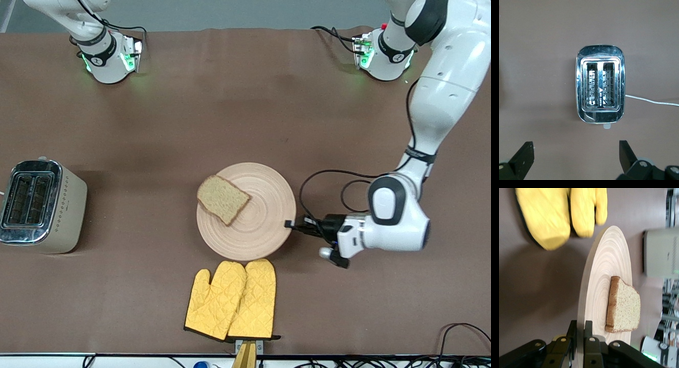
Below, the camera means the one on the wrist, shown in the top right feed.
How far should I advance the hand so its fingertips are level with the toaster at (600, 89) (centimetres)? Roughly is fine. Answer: 30 centimetres or so.
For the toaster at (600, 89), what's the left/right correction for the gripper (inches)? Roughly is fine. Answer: It comes to 2 inches to the right.
